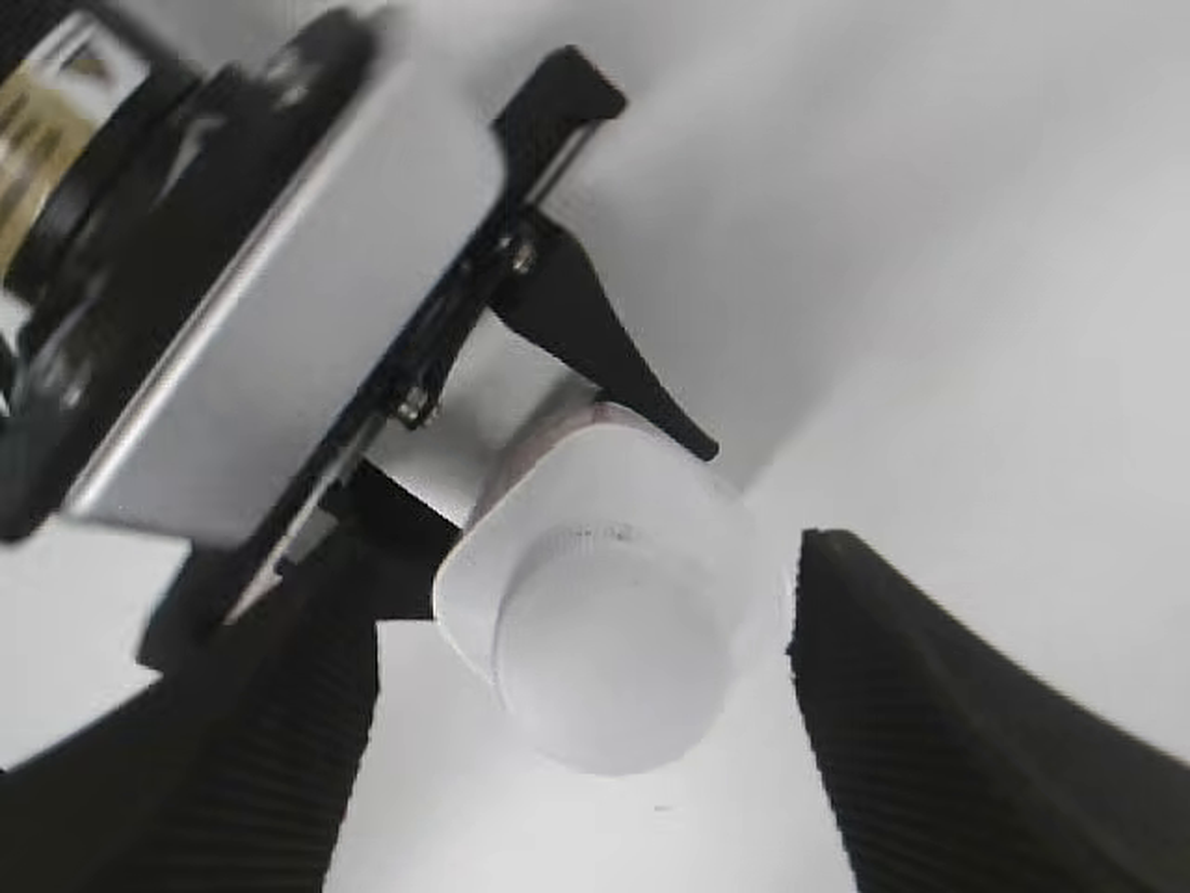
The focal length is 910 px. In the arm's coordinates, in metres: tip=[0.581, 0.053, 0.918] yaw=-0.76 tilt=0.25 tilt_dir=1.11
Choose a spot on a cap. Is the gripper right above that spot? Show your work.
Cap: pixel (605, 661)
Spot straight below the gripper: (597, 557)
Error right in the picture ≈ 0.001 m
Error up in the picture ≈ -0.016 m
Picture right, in the arm's axes = (cos(yaw), sin(yaw)) = (cos(-0.76), sin(-0.76)) = (0.725, -0.689)
Picture up, in the arm's axes = (-sin(yaw), cos(yaw)) = (0.689, 0.725)
Move = error right × picture right + error up × picture up = 0.001 × (0.725, -0.689) + (-0.016) × (0.689, 0.725) = (-0.010, -0.012) m
Target = tip + move = (0.581, 0.053) + (-0.010, -0.012) = (0.571, 0.041) m
Length of the move = √((-0.010)² + (-0.012)²) = 0.016 m
Lined up (within 0.02 m)? 0.016 < 0.02, so yes
